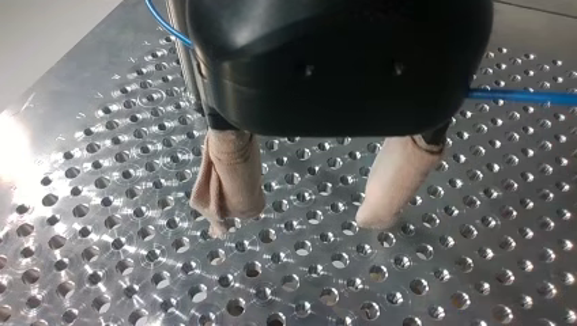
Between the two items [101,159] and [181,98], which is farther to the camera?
[181,98]

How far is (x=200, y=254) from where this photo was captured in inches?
8.39

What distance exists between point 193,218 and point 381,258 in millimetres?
103

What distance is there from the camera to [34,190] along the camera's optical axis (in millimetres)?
233

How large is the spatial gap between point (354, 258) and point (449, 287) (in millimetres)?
48

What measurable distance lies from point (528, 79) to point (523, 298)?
0.17m

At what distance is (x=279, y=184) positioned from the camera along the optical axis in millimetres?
240

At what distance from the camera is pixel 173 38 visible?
31.5 cm

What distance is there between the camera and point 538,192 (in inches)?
9.43

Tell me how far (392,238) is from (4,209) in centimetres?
21.1

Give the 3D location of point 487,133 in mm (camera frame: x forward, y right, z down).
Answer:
(266, 125, -27)

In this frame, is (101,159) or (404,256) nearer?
(404,256)

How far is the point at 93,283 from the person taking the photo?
203mm

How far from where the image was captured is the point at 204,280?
205mm

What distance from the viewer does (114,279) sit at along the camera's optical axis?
20.5 cm

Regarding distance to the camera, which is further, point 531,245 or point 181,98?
point 181,98

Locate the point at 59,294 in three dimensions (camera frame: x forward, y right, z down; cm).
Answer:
(19.9, -11.2, 5.7)
